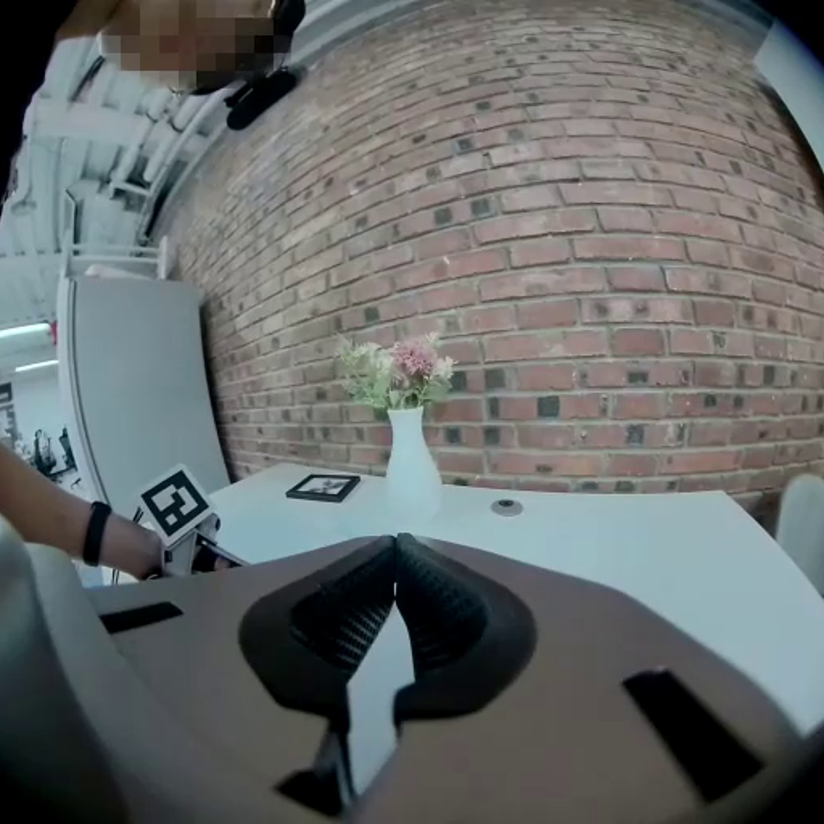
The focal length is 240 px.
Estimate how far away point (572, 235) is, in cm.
34.1
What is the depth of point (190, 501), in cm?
19.5
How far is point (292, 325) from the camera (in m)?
0.69
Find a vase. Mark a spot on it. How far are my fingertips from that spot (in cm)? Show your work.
Where the fingertips would meet: at (380, 529), depth ≈ 10.7 cm
Vase: at (414, 482), depth ≈ 38.9 cm
Ahead = object depth - fingertip depth = 38.9 - 10.7 = 28.2 cm
Right of the fingertips ≈ 3.7 cm
Down from the fingertips ≈ 5.7 cm
Distance = sqrt(ahead^2 + right^2 + down^2) = sqrt(28.2^2 + 3.7^2 + 5.7^2) = 29.0 cm
